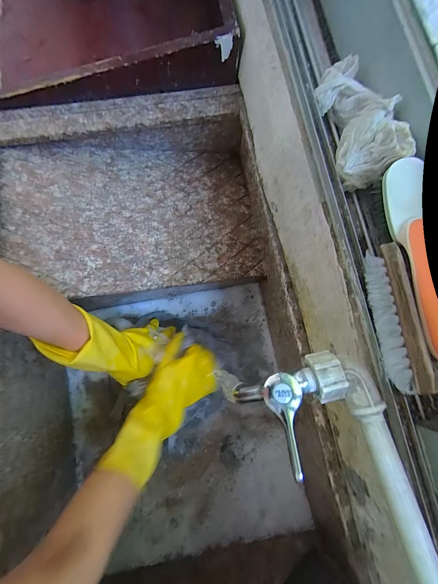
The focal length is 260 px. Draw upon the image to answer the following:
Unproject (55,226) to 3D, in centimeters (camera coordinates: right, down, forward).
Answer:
(-27.8, -11.2, 44.6)

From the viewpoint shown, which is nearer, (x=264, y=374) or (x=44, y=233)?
(x=44, y=233)

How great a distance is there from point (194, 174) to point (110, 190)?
0.558 feet

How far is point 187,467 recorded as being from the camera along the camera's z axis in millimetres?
540

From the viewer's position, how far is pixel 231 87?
44.5 cm

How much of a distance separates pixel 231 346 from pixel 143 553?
0.427m

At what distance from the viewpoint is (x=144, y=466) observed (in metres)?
0.375

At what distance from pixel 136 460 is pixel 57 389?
25.1 centimetres

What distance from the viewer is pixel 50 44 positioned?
47.7 centimetres

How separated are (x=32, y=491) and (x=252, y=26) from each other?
753mm

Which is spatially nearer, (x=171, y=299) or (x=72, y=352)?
(x=72, y=352)

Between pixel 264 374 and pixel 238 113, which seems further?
pixel 264 374

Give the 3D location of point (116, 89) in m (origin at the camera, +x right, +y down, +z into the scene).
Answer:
(-0.167, -0.331, 0.429)

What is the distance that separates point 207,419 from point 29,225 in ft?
1.630

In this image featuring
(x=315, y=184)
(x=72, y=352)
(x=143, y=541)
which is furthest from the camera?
(x=143, y=541)

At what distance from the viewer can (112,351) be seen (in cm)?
41.7

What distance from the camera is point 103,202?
0.481m

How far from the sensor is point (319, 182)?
0.292m

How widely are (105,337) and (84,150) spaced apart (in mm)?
354

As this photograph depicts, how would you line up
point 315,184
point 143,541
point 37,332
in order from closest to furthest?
point 315,184, point 37,332, point 143,541

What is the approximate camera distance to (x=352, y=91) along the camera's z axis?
25.3 cm

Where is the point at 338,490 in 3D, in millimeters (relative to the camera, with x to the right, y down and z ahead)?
(156, 259, 343)

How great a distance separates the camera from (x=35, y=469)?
16.29 inches
